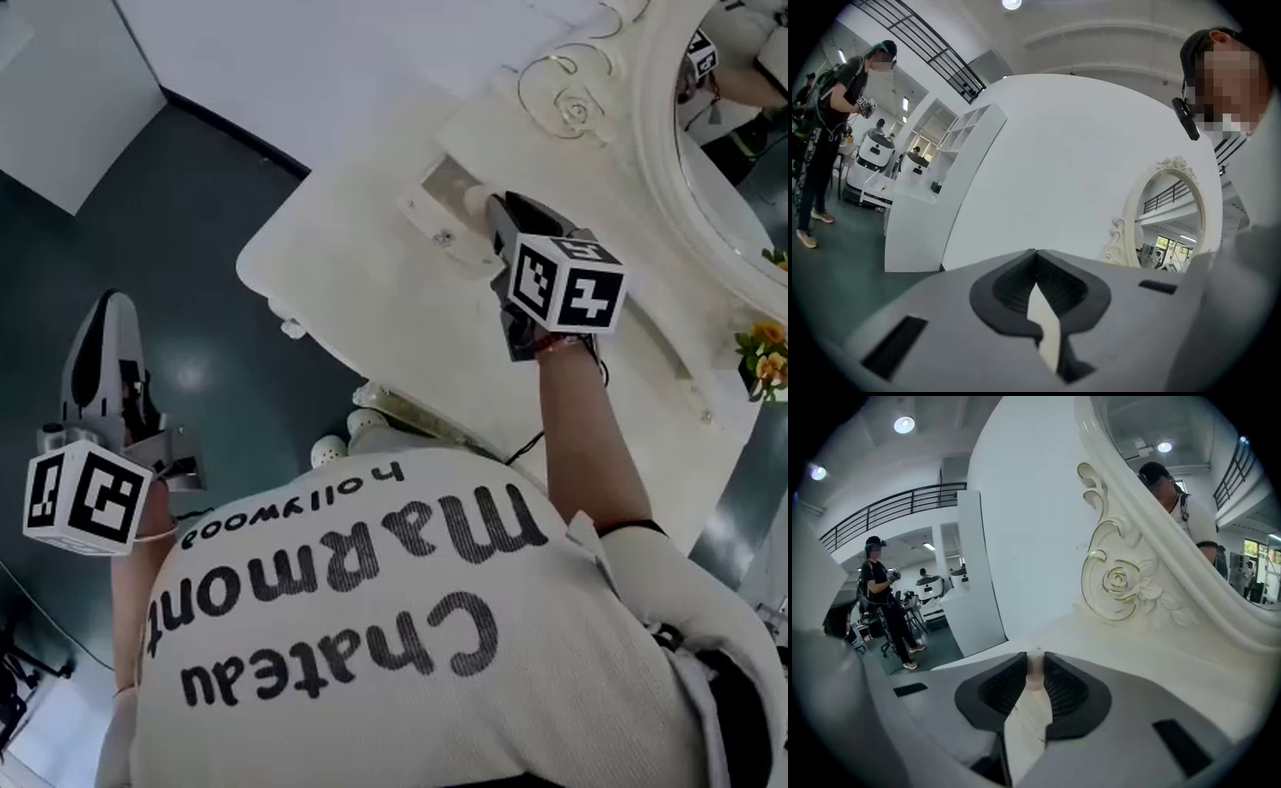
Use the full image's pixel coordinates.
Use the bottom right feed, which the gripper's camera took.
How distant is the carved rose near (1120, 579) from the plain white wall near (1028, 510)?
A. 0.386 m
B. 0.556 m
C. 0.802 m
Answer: A.
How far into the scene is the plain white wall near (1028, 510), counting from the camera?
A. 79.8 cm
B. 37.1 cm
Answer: B.
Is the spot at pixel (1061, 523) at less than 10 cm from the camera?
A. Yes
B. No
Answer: B.
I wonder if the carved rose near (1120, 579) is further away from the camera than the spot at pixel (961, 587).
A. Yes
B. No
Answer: B.
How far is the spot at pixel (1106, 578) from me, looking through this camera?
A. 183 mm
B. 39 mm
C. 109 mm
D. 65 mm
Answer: A.
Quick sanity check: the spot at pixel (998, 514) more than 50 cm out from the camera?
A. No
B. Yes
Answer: B.
